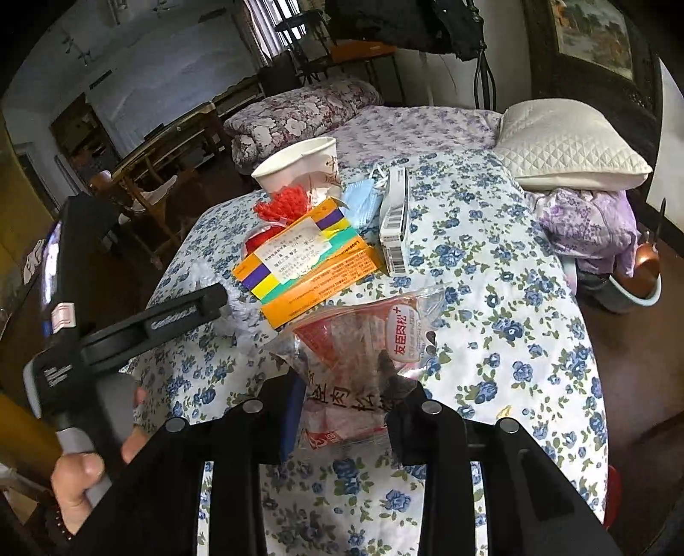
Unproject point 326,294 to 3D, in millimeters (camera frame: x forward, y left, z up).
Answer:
(214, 14, -3)

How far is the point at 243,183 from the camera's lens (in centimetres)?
182.5

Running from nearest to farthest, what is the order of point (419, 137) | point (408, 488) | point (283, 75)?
point (408, 488), point (419, 137), point (283, 75)

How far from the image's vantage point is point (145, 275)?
144.7 cm

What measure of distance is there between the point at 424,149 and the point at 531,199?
45.9 centimetres

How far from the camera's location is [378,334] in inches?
3.83

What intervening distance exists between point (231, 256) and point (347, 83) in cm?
141.2

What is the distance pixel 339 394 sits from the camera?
99 mm

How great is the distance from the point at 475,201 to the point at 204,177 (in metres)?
2.938

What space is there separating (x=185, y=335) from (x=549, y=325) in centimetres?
32.7

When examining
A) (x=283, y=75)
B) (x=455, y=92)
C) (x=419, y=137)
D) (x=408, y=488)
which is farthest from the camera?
(x=283, y=75)

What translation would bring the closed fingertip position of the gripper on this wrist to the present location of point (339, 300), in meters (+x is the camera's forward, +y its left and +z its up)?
(0.082, 0.004, 0.029)

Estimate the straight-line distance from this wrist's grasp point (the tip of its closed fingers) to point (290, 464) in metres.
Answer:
0.083

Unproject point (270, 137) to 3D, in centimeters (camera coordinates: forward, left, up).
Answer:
(101.2, 33.0, 69.5)

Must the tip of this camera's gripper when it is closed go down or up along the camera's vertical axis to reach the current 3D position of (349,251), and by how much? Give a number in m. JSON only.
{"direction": "up", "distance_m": 0.070}

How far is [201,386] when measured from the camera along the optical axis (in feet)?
0.645

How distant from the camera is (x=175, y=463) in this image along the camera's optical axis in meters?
0.049

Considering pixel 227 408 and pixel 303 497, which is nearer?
pixel 303 497

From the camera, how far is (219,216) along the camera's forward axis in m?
0.387

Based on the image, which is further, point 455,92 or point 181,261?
point 455,92

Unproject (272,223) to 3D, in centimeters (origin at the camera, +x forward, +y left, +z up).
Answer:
(21.4, 6.1, 5.7)

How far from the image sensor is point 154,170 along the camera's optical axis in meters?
1.333

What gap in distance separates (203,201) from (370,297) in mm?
1696

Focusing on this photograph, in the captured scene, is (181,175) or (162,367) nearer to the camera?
(162,367)

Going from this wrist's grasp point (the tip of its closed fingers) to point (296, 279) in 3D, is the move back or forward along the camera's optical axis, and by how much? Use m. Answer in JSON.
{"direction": "forward", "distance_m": 0.096}

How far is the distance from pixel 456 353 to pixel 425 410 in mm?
92

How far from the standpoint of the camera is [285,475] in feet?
0.445
